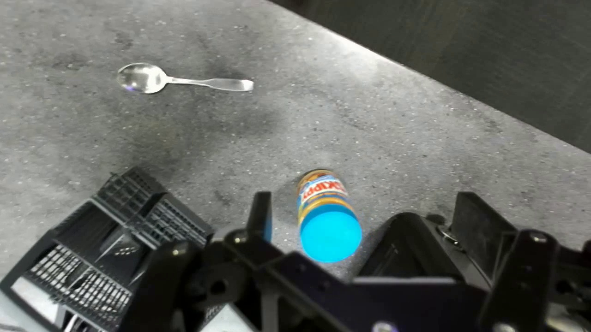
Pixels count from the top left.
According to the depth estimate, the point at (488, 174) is 52.5cm from the camera.
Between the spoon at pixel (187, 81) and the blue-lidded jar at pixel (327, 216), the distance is 25.9cm.
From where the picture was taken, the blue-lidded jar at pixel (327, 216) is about 38.9cm away.
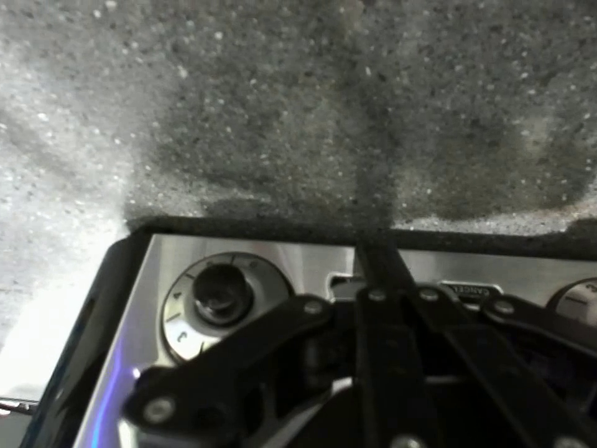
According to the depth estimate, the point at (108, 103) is 15.8cm from the camera.
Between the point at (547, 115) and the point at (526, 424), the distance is 10.7cm.
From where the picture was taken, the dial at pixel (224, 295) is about 15.6cm away.
